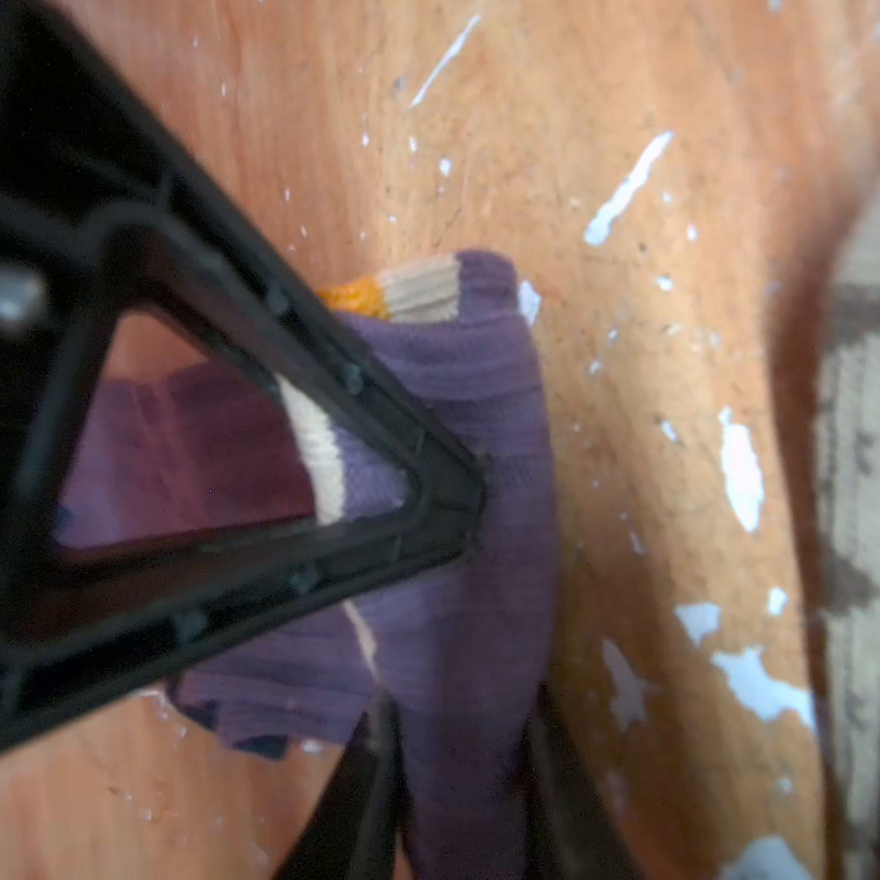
What's the remaining forward stroke to the purple ribbed sock @ (471, 426)? Answer in cm. Just the number.
Answer: 1.8
Estimate how far the purple ribbed sock @ (471, 426) sits to the left or right of the gripper tips. Answer in cm. Just the number. Positive means right.
Answer: +0.4
In the end effector frame, what up/down move lines me up with the purple ribbed sock @ (471, 426)? Answer in cm. Just the number. Use signs: + is up.
Answer: +4.7
